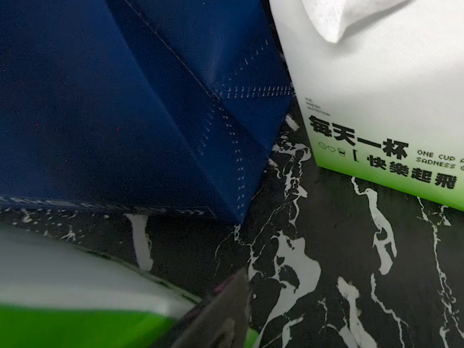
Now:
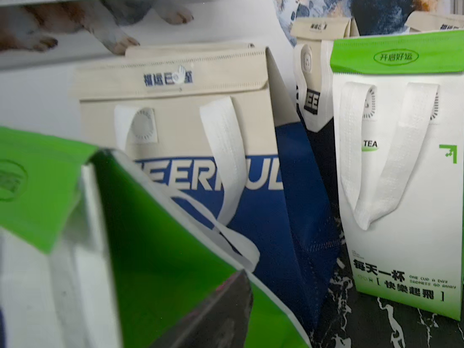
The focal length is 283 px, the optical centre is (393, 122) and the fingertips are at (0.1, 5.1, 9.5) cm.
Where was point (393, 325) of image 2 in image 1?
[378, 221]
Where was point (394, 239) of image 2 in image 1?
[400, 78]
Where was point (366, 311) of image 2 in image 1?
[331, 197]
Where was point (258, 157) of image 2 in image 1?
out of view
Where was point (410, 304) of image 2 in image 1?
[407, 191]
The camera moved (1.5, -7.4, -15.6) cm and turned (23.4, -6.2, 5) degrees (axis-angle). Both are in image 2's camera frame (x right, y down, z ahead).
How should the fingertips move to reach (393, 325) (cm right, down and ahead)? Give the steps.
In image 1: (378, 221)
Lens distortion: small, but non-square pixels can throw off triangulation
Estimated depth ≈ 29.7 cm
Right of the camera ≈ 0.1 cm
Down from the camera ≈ 19.9 cm
From the fingertips = (right, down, depth) − fingertips = (0.1, 19.9, 29.7) − (0.1, 5.1, 9.5) = (0.0, 14.8, 20.2) cm
If I closed now, would that point be between the fingertips? no
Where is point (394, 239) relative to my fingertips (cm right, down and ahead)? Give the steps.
In image 1: (400, 78)
Lens distortion: small, but non-square pixels can throw off triangulation
Estimated depth ≈ 27.6 cm
Right of the camera ≈ 0.1 cm
Down from the camera ≈ 10.6 cm
From the fingertips = (right, down, depth) − fingertips = (0.1, 10.6, 27.6) − (0.1, 5.1, 9.5) = (0.0, 5.5, 18.1) cm
If I closed now, would that point be between the fingertips? no
